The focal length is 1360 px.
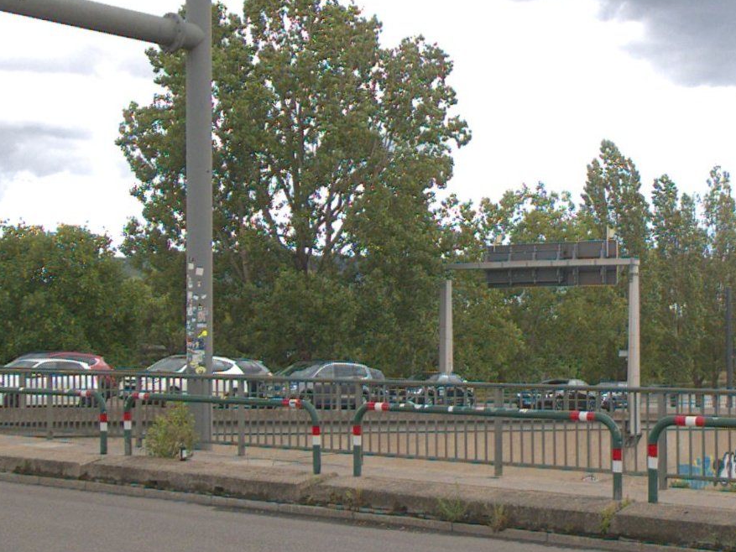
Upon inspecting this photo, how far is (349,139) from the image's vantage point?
2440 inches

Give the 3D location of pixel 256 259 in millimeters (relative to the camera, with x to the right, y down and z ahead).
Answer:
(-5126, -723, 62911)

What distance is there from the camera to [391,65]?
66.1 metres

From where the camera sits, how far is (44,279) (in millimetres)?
52481

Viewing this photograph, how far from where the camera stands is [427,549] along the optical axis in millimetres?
10802

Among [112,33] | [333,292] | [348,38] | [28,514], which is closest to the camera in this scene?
[28,514]

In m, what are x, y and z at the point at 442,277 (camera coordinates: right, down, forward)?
(3.71, 0.07, 67.23)

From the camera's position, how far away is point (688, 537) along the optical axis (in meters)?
10.3

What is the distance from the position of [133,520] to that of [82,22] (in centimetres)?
743

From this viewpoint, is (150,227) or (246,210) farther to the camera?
(150,227)

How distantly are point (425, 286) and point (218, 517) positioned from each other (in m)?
50.9

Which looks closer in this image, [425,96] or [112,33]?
[112,33]

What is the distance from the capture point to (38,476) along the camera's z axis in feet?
51.6

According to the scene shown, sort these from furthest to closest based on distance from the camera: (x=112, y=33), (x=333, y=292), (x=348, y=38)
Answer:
(x=348, y=38), (x=333, y=292), (x=112, y=33)

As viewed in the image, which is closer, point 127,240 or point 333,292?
point 333,292

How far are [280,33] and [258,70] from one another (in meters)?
2.76

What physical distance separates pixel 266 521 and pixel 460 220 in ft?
221

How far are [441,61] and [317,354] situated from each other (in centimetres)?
1588

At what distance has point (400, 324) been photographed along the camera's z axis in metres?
65.9

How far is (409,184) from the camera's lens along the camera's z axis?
61.8 metres

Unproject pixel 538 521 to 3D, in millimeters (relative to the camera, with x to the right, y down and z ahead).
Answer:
(1424, 1958, 11257)

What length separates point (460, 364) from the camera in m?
73.4

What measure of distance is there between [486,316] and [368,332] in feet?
47.3
